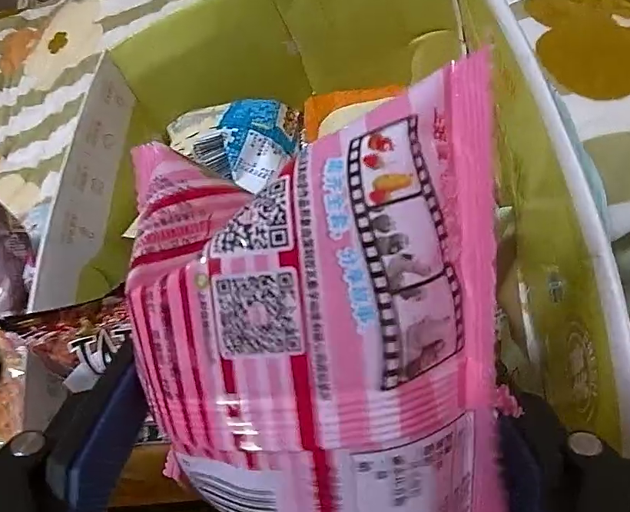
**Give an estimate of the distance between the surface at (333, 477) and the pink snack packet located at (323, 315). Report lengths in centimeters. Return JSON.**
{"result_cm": 3.3}

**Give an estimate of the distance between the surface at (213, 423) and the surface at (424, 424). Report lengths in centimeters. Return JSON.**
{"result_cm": 4.1}

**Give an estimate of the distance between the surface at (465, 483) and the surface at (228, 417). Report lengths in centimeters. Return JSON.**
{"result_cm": 5.2}

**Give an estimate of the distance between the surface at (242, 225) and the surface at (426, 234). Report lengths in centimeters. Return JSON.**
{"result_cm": 3.4}

